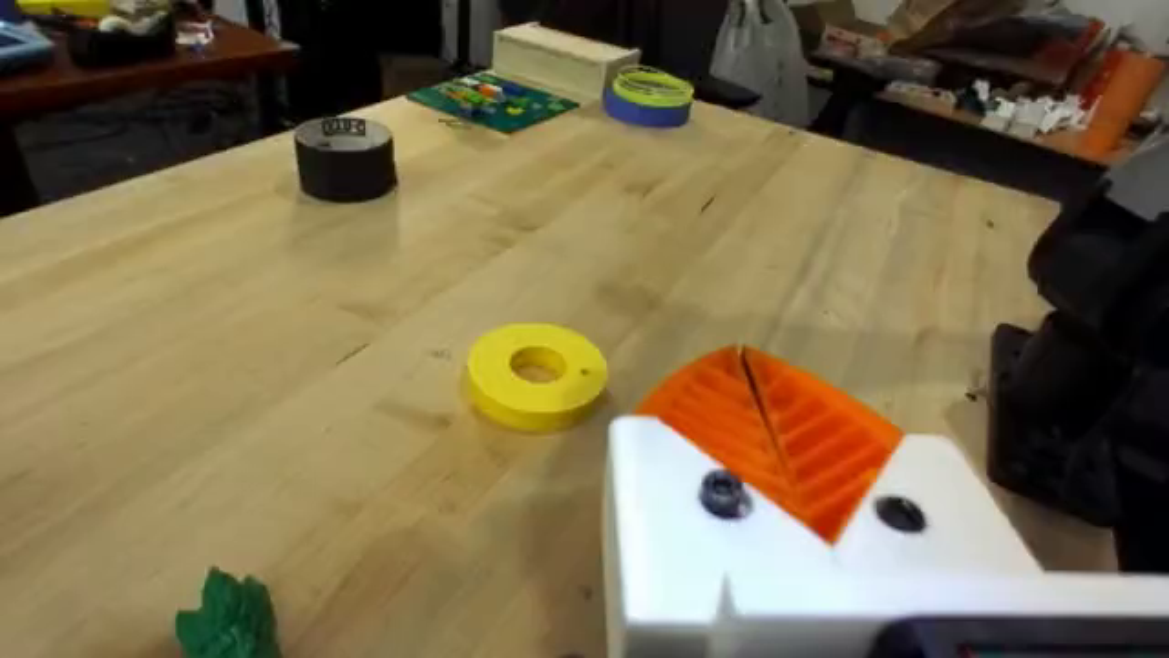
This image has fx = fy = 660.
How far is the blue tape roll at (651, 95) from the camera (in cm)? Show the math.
True size: about 11.7 cm
Opposite edges: (605, 88), (691, 105)
Size in the image = sqrt((691 - 605)^2 + (105 - 88)^2) = 88 px
Depth = focal length * true size / size in the image = 660 * 11.7 / 88 = 87.7 cm
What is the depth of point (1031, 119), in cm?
161.6
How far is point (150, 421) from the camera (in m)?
0.367
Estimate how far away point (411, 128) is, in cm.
76.3
